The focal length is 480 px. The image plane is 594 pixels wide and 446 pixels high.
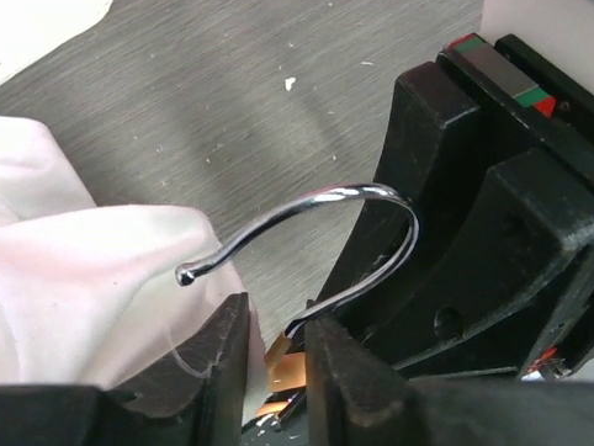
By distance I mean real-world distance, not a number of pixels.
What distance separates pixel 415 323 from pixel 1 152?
0.28m

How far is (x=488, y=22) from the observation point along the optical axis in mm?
126

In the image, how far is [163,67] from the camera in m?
0.33

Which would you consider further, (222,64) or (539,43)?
(222,64)

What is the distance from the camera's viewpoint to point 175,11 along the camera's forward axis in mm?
333

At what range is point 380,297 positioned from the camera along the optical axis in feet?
0.49

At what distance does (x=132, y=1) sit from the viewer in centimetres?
32.5

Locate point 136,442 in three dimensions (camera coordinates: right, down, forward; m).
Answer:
(-0.015, 0.021, 0.044)

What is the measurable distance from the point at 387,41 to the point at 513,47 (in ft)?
0.93

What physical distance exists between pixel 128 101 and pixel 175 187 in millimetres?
65

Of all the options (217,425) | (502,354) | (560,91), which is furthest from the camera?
(502,354)

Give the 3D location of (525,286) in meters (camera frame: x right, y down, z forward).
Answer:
(0.047, 0.013, 0.101)

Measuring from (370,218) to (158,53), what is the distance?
247 millimetres

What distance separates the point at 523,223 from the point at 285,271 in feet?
0.89

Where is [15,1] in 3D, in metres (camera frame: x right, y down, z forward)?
(-0.173, -0.136, 0.296)

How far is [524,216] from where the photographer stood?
96 mm

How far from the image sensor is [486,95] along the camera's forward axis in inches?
4.39

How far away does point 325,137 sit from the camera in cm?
36.9

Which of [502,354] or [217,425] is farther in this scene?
[502,354]

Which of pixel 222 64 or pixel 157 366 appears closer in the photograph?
pixel 157 366

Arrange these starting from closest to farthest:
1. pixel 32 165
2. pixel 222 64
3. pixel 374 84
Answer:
pixel 32 165 < pixel 222 64 < pixel 374 84

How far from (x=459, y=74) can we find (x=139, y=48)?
0.27m

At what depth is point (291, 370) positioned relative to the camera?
6.00 inches
